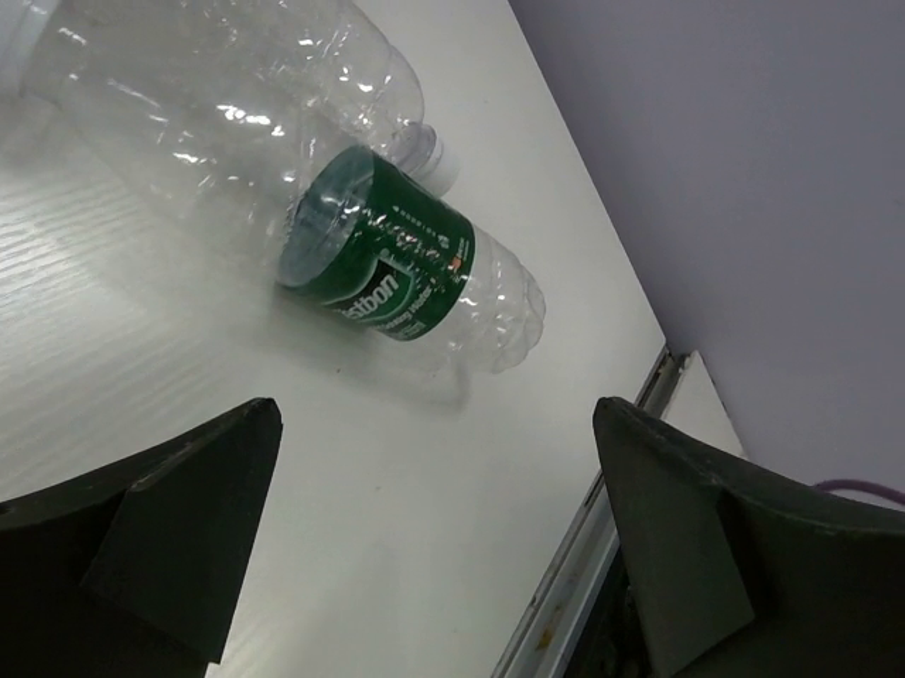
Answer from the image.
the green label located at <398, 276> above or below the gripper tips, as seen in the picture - above
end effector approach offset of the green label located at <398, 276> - 6.9 centimetres
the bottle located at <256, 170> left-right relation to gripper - left
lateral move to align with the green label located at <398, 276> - 1.6 centimetres left
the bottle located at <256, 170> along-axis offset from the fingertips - 8.1 centimetres
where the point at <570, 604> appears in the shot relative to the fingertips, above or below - below
